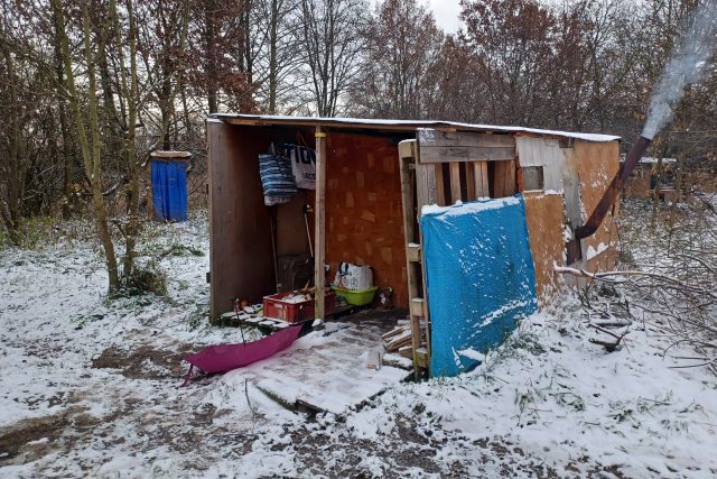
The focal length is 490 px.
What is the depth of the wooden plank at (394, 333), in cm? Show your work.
Opposite edges: (381, 336), (410, 326)
Real span: about 31.9 cm
Apparent span = sqrt((410 - 381)^2 + (336 - 326)^2) = 31 px
Distance = focal length * real span / apparent span = 490 * 31.9 / 31 = 504.2 cm
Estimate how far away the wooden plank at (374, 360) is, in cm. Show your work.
Opposite edges: (374, 348), (374, 369)
Real span: about 20.0 cm
Apparent span = 369 - 348 = 21 px
Distance = focal length * real span / apparent span = 490 * 20.0 / 21 = 466.7 cm
